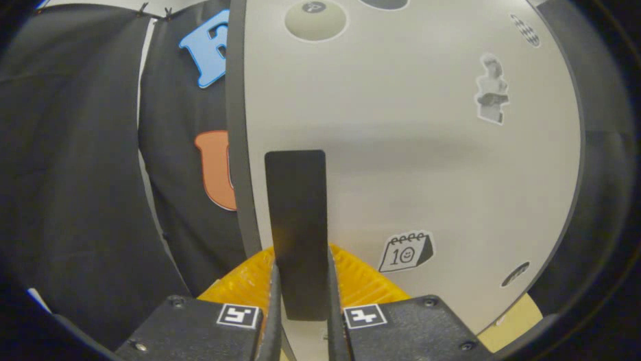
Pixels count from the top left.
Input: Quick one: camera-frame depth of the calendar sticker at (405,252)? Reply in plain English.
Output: Looking through the camera, the calendar sticker at (405,252) is about 6.4 inches away.
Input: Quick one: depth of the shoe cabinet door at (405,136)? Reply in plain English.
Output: Looking through the camera, the shoe cabinet door at (405,136) is about 5.6 inches away.
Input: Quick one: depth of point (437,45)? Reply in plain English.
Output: Looking through the camera, point (437,45) is about 4.8 inches away.
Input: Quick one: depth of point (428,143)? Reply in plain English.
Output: Looking through the camera, point (428,143) is about 5.6 inches away.
